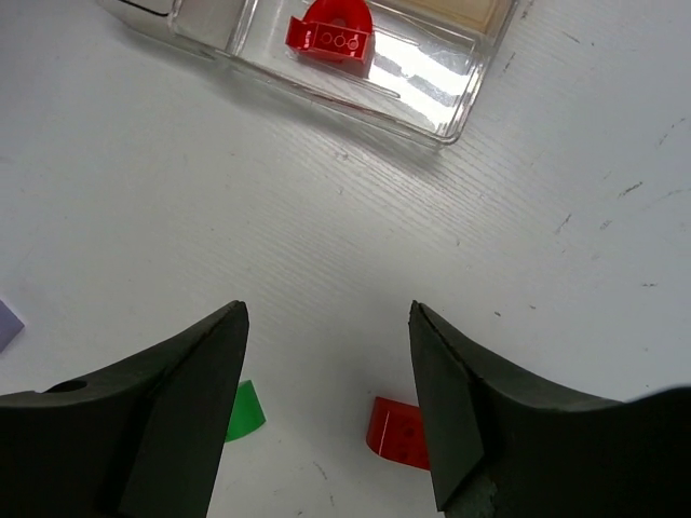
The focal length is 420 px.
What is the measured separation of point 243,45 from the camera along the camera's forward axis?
27.5 centimetres

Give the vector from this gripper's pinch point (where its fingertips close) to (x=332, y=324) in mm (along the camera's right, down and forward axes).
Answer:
(-3, 23, 134)

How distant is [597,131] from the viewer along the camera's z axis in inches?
10.01

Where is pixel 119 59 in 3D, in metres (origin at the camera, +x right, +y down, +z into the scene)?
(-0.155, -0.140, 0.285)

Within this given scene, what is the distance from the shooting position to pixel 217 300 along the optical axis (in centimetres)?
29.2

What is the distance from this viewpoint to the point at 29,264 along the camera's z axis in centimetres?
30.7

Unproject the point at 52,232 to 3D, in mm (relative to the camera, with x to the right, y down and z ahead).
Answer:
(-212, -24, 302)

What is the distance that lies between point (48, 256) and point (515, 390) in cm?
33.8

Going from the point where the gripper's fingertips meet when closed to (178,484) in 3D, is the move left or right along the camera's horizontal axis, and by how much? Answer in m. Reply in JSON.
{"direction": "left", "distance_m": 0.029}

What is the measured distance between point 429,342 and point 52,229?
0.30 meters

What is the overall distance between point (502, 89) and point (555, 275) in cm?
12.0

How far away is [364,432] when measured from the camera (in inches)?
11.31

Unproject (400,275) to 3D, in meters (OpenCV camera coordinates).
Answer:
(0.035, 0.007, 0.275)

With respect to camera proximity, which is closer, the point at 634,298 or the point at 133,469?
the point at 133,469

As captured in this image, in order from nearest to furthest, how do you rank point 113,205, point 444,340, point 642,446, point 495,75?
point 642,446 < point 444,340 < point 495,75 < point 113,205

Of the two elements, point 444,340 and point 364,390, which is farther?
point 364,390

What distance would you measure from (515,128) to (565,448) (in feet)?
0.81

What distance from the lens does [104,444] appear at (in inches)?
2.39

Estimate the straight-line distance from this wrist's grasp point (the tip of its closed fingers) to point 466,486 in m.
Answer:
0.08

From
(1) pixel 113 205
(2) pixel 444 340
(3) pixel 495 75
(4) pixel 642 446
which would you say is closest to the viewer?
(4) pixel 642 446

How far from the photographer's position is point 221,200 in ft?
0.94

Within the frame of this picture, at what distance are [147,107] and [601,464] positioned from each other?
0.32 m

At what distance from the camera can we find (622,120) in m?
0.25

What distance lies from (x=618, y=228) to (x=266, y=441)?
0.27 metres

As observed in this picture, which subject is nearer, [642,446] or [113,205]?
[642,446]

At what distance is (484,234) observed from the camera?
0.27 m

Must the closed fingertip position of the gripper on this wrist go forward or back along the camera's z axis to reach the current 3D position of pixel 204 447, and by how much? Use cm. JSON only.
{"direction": "back", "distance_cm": 4.5}
